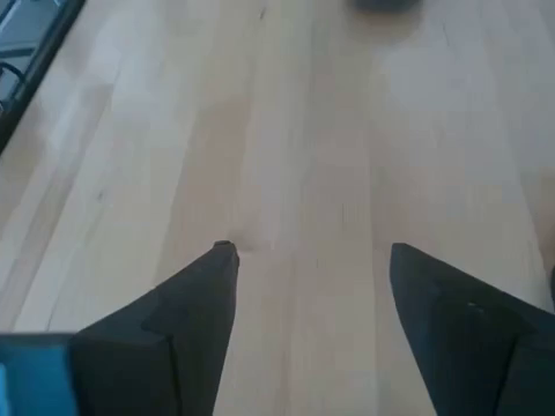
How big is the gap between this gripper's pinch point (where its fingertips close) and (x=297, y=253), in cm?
13.1

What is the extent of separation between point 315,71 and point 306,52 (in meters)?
0.03

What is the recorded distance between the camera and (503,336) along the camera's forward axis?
6.2cm

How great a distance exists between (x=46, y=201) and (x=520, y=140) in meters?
0.36

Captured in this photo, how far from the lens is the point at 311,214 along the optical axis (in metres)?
0.25

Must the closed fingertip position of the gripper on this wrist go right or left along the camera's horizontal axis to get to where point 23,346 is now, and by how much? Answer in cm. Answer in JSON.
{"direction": "left", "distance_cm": 3.5}

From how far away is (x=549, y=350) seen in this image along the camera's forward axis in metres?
0.05

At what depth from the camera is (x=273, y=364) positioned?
0.684ft

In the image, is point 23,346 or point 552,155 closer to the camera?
point 23,346

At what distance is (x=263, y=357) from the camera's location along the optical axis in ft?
0.69

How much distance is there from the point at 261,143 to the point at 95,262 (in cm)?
14.8

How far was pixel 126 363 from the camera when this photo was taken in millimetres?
43

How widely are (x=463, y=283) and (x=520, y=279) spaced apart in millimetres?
159

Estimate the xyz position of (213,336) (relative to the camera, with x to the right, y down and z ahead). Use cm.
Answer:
(-1.4, 2.8, 8.1)

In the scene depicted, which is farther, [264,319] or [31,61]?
[31,61]

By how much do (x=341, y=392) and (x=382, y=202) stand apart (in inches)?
4.61

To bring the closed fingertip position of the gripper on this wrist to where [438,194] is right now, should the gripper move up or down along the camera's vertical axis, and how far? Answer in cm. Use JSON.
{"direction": "up", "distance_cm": 2.7}

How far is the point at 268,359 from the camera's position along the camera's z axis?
0.21m

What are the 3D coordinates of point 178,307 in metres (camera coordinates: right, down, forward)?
(-0.017, 0.018, 0.067)

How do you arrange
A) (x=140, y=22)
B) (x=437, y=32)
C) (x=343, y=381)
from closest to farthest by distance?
(x=343, y=381) < (x=437, y=32) < (x=140, y=22)

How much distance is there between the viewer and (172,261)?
25.4cm

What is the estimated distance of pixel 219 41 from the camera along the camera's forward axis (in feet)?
1.21

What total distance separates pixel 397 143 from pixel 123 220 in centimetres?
20.7

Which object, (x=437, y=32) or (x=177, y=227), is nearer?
(x=177, y=227)

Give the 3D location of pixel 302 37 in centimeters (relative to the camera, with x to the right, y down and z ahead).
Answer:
(2.3, -15.8, 34.8)

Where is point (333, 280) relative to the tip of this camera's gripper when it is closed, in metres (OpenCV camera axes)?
(0.022, 0.025, 0.117)

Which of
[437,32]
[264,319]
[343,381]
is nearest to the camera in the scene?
[343,381]
